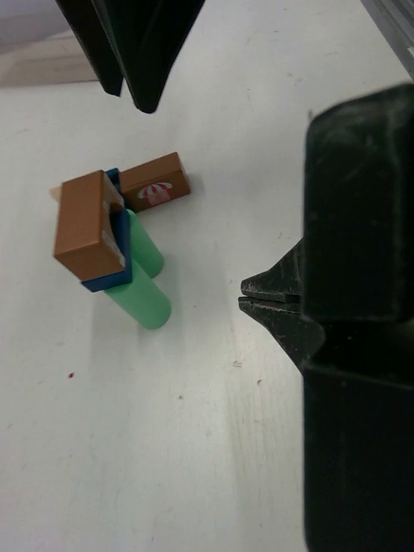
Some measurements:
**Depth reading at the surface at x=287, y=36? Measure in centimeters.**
41.7 cm

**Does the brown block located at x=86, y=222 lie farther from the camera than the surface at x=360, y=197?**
yes

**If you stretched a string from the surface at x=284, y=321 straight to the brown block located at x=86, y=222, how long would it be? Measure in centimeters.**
13.9 cm

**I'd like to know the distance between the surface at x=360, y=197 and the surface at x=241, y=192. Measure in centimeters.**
29.2 cm

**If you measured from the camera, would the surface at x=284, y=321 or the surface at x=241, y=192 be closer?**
the surface at x=284, y=321

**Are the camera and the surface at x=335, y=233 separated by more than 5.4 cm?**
no

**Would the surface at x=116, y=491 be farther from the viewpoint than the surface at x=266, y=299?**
yes

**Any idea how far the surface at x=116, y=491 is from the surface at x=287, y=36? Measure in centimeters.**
51.0 cm

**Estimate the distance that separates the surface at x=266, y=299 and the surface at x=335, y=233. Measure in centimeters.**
7.9 cm

